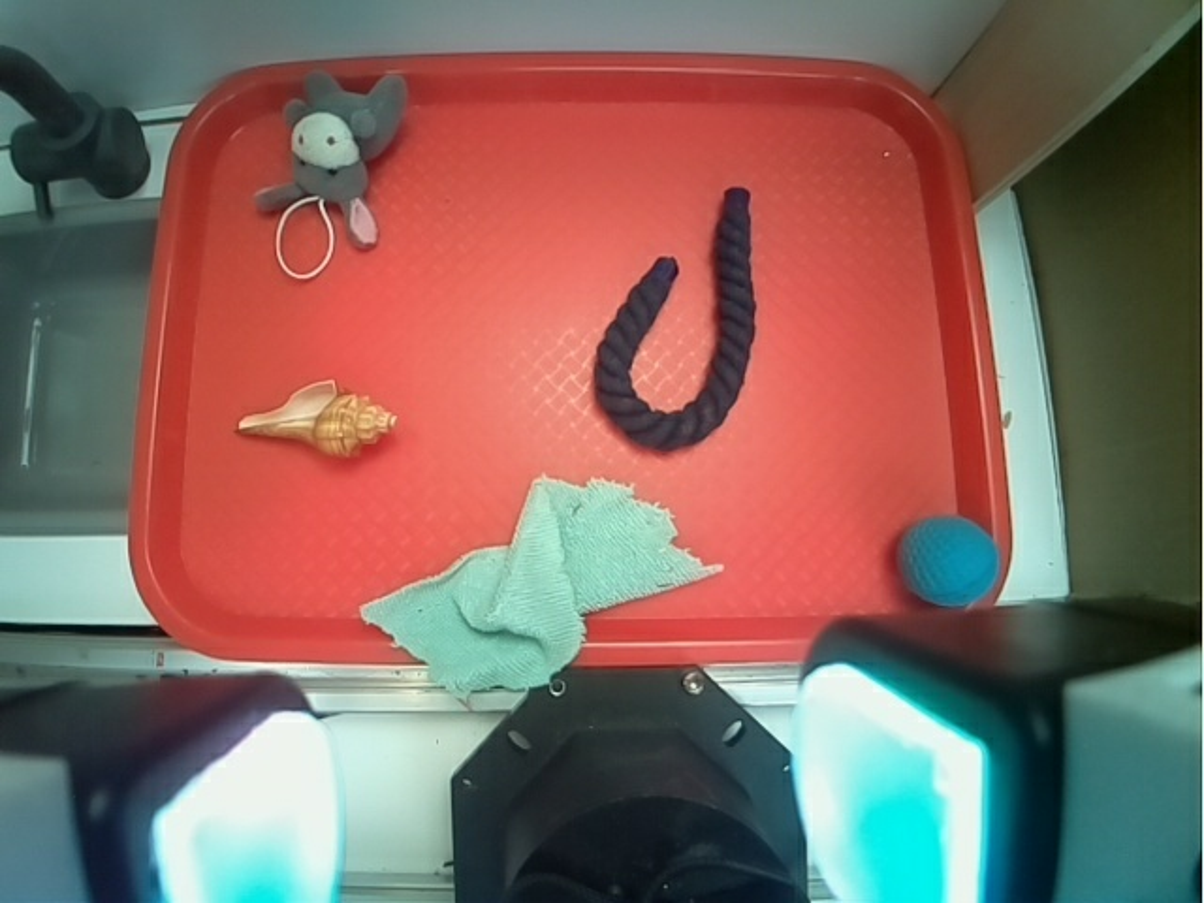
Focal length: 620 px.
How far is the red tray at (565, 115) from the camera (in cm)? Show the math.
Actual size ≈ 39.2 cm
Opposite edges: (143, 359), (992, 359)
Size in the image = 992 − 143 = 849 px
Depth = focal length × actual size ÷ size in the image = 620 × 39.2 ÷ 849 = 28.6 cm
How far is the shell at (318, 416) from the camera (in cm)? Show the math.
Actual size ≈ 3.0 cm
Opposite edges: (311, 446), (328, 380)
Size in the image = √((328 − 311)² + (446 − 380)²) = 68 px
Depth = focal length × actual size ÷ size in the image = 620 × 3.0 ÷ 68 = 27.4 cm
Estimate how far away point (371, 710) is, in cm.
26.7
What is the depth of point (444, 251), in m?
0.293
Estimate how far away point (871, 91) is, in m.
0.297
